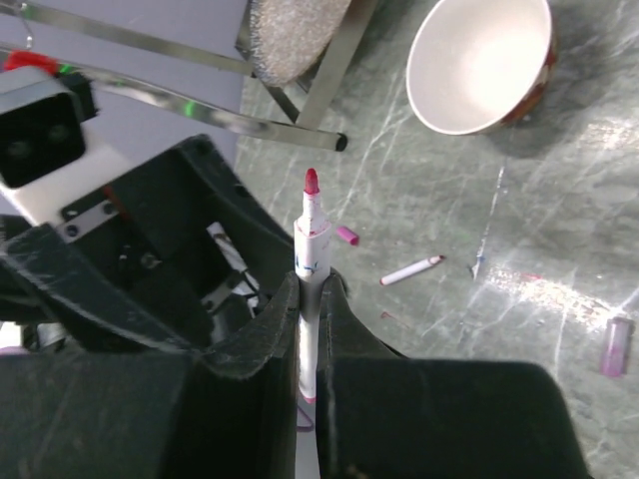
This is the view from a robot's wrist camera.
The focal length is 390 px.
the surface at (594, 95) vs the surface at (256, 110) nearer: The surface at (594, 95).
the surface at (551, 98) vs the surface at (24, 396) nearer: The surface at (24, 396).
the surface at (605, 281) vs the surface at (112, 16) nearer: The surface at (605, 281).
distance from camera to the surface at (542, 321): 314 mm.
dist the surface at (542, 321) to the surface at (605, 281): 56 mm.
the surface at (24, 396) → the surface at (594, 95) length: 354 mm.
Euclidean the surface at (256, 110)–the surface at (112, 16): 244 mm.
